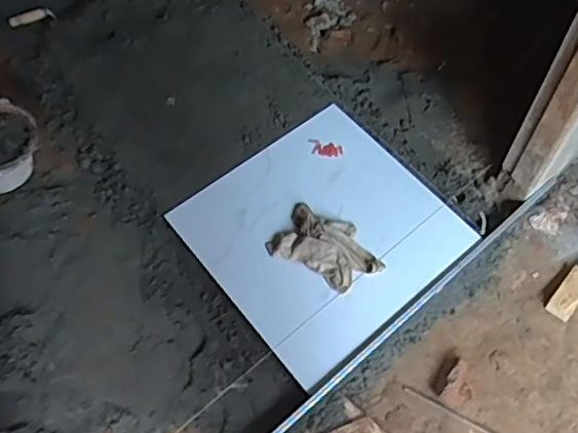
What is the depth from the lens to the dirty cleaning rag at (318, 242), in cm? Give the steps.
Edge pixels: (291, 213), (386, 266)
Real span parallel to the image plane ≈ 27.1 cm
Span in the image = sqrt((386 - 291)^2 + (266 - 213)^2) = 109 px
Focal length ≈ 620 px
Depth = focal length * real span / span in the image = 620 * 27.1 / 109 = 154.1 cm
